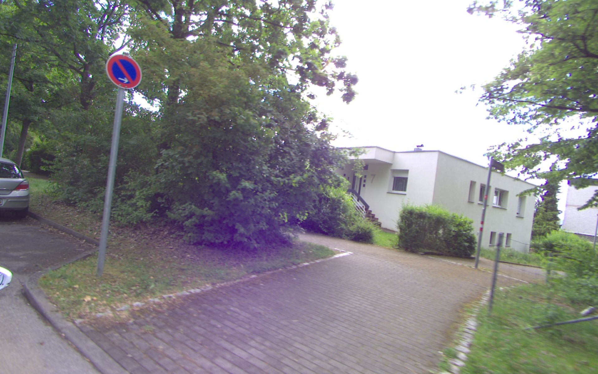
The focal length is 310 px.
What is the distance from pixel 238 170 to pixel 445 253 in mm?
7706

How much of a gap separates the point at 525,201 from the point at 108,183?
24408mm

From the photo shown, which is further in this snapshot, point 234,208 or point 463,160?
point 463,160

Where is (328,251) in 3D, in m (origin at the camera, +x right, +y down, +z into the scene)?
(0.71, 1.33, 7.65)

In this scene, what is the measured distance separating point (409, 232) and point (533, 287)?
3.55 metres

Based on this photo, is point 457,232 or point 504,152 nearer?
point 457,232

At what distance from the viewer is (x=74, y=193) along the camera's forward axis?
8733 mm

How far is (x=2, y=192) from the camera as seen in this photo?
7105mm

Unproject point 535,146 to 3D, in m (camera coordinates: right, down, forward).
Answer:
(8.69, -1.72, 11.33)

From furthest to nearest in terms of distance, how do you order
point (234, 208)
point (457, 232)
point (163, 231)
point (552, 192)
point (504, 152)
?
1. point (552, 192)
2. point (504, 152)
3. point (457, 232)
4. point (163, 231)
5. point (234, 208)

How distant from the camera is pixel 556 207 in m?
40.2

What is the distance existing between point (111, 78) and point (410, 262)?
23.4ft

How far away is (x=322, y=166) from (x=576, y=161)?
1044 cm

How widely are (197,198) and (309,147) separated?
9.53ft

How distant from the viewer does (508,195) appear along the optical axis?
19444mm

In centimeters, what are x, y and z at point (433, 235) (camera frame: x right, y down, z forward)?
(435, 126, 1002)

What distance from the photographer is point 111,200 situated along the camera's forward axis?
8.36 meters

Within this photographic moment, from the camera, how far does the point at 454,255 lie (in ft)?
33.7

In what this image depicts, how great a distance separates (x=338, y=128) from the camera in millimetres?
8385

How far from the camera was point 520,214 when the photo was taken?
21.3m

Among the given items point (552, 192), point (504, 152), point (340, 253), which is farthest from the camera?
point (552, 192)

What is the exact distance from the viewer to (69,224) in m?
7.11
